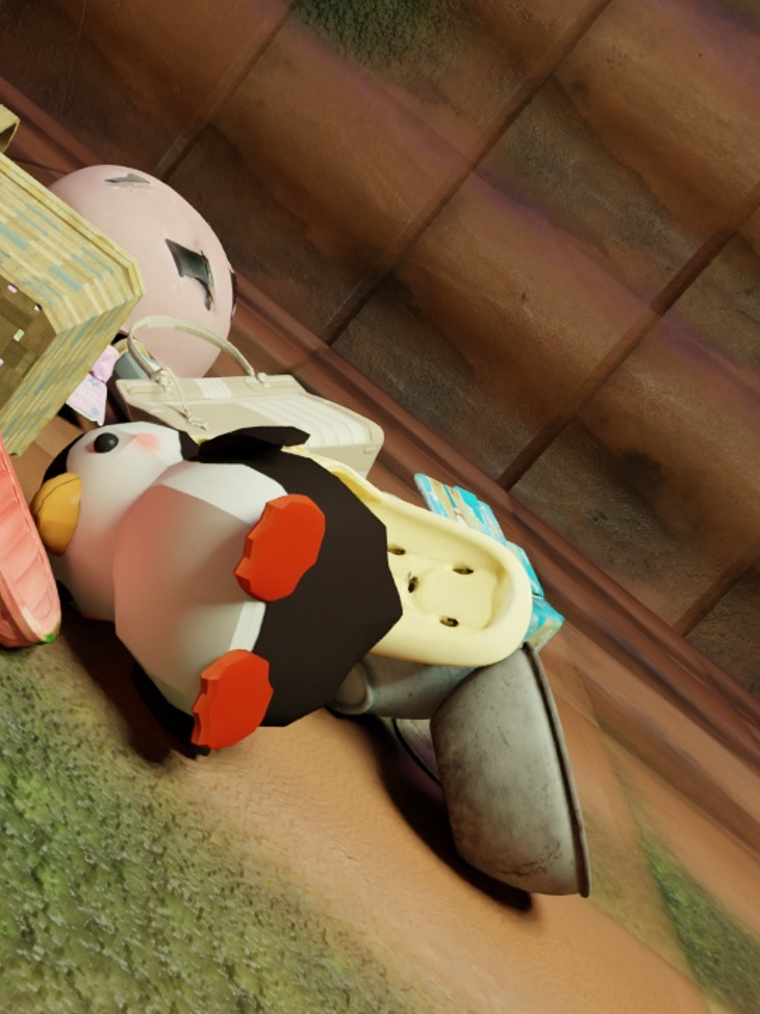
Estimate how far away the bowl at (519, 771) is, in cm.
73.8
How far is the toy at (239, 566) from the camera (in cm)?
64.2
